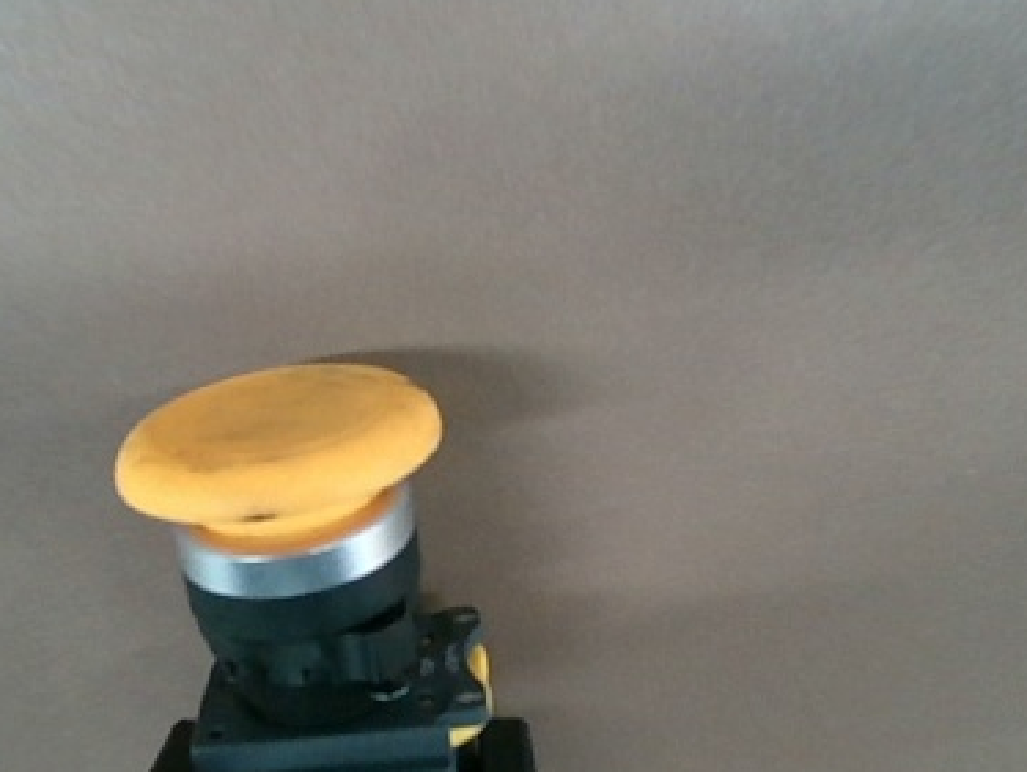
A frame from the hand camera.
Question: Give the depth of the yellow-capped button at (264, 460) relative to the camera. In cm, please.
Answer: 11.7cm

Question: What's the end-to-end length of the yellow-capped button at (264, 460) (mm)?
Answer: 37mm

